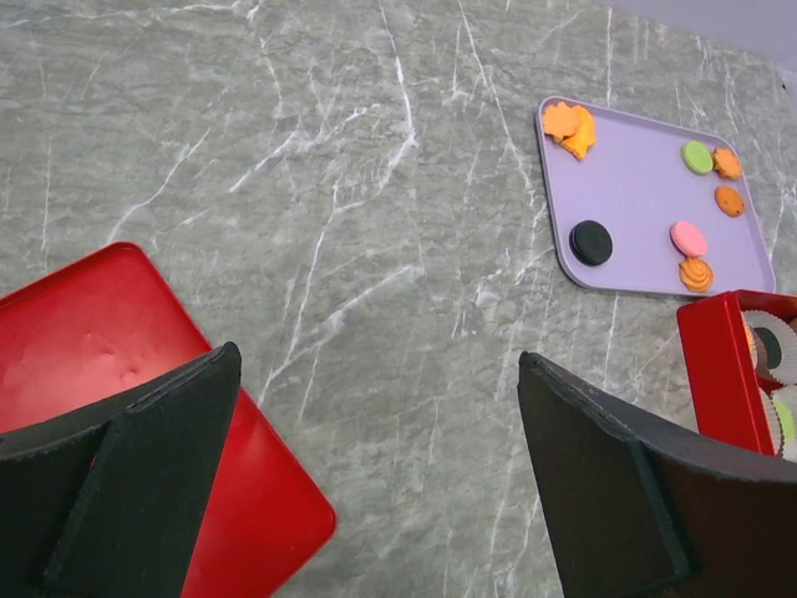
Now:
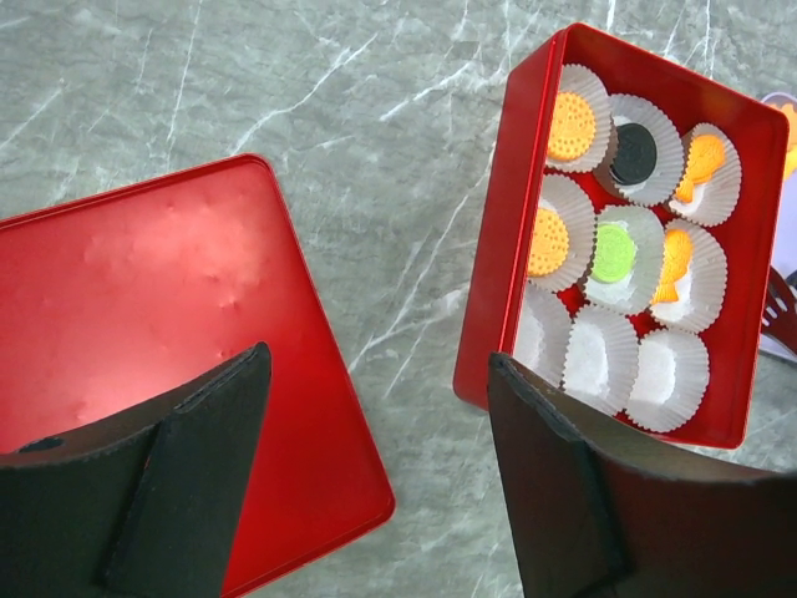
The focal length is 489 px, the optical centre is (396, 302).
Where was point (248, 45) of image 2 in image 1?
[100, 161]
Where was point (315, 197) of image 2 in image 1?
[188, 265]
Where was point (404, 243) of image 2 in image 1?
[278, 283]
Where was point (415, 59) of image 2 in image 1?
[247, 139]
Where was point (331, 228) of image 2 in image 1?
[210, 287]
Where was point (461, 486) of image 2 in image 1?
[398, 484]
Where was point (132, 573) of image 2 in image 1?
on the gripper
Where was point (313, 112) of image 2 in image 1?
[169, 199]
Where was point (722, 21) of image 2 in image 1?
[490, 60]
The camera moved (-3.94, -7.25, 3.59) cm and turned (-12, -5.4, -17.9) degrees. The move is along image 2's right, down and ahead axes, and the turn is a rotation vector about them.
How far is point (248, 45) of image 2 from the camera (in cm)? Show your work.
Same point in image 1: (100, 161)
Lens distortion: small
Without the rotation = (100, 161) rotated by (12, 5.4, 17.9) degrees = (208, -33)
Shift in y = -33 - 45 = -78 px
Pixels from centre = -33 - 302 = -335 px
Depth = (focal length · move down - pixels from centre · move ahead) / shift = (489 · (-7.25) - (-335) · 3.59) / (-78) = (-3545.25 - (-1202.65)) / (-78) = -2342.6 / (-78) = 30.0 cm
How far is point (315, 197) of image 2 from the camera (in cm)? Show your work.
Same point in image 1: (188, 265)
Lens distortion: small
Without the rotation = (188, 265) rotated by (12, 5.4, 17.9) degrees = (268, 106)
Shift in y = 106 - 197 = -91 px
Pixels from centre = 106 - 302 = -196 px
Depth = (focal length · move down - pixels from centre · move ahead) / shift = (489 · (-7.25) - (-196) · 3.59) / (-91) = (-3545.25 - (-703.64)) / (-91) = -2841.61 / (-91) = 31.2 cm
